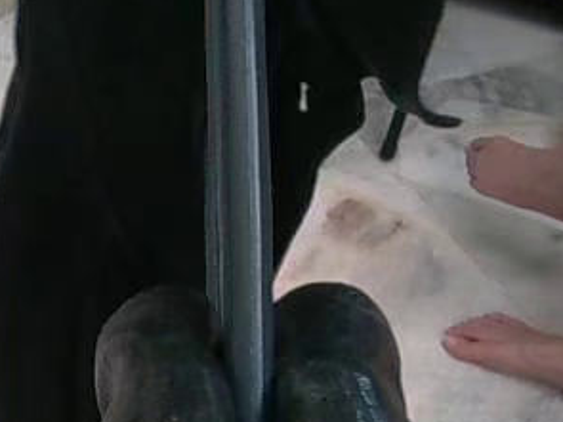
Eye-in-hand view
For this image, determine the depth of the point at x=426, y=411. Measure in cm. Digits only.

94.6

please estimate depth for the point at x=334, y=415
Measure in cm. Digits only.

6.7

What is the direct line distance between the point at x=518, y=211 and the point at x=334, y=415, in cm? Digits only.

118.1

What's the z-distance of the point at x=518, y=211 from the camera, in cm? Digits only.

119.8

